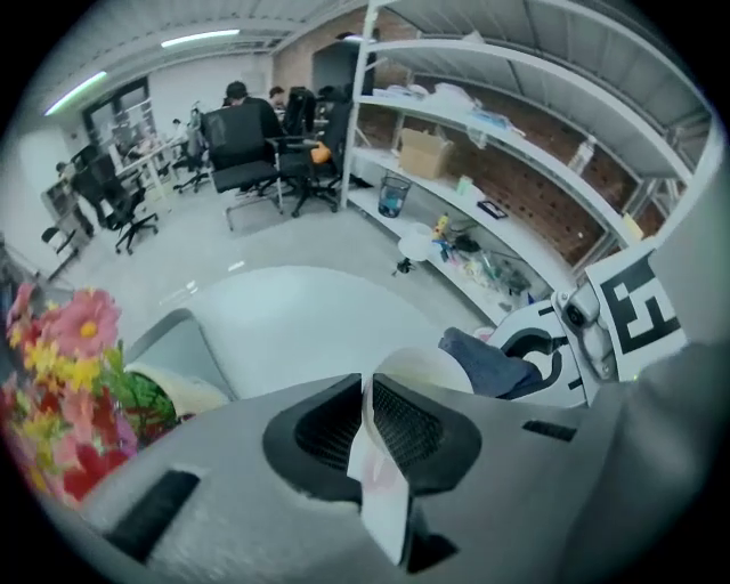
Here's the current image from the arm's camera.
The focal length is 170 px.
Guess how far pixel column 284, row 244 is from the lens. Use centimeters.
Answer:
about 120.9 centimeters
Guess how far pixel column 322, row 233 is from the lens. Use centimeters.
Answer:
about 134.9 centimeters
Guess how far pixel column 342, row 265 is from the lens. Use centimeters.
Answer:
about 119.9 centimeters
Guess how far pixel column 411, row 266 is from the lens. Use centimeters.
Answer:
about 131.9 centimeters
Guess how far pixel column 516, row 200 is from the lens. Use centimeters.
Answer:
about 98.8 centimeters
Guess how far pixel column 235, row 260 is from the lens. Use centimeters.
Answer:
about 104.9 centimeters
